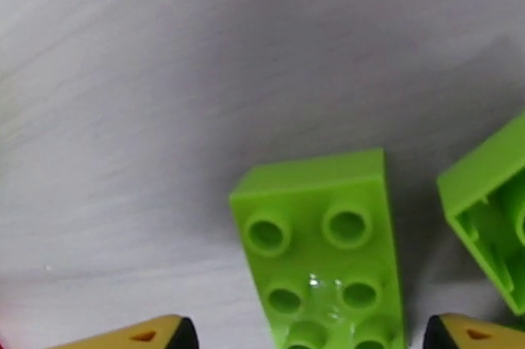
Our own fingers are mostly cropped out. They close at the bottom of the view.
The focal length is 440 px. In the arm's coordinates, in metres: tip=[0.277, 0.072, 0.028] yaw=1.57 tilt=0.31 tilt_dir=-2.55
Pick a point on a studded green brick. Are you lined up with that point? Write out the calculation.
Studded green brick: pixel (324, 259)
Where the gripper would land: (328, 339)
Offset right in the image ≈ 0.000 m
Offset up in the image ≈ 0.024 m
Image right, in the arm's axes = (cos(yaw), sin(yaw)) = (cos(1.57), sin(1.57)) = (0.001, 1.000)
Image up, in the arm's axes = (-sin(yaw), cos(yaw)) = (-1.000, 0.001)
Move = offset right * image right + offset up * image up = 0.000 * (0.001, 1.000) + 0.024 * (-1.000, 0.001) = (-0.024, 0.000) m
New position = tip + move = (0.277, 0.072) + (-0.024, 0.000) = (0.253, 0.072) m
Length of the move = sqrt((-0.024)^2 + 0.000^2) = 0.024 m
Lined up (within 0.02 m)? 0.024 >= 0.02, so no
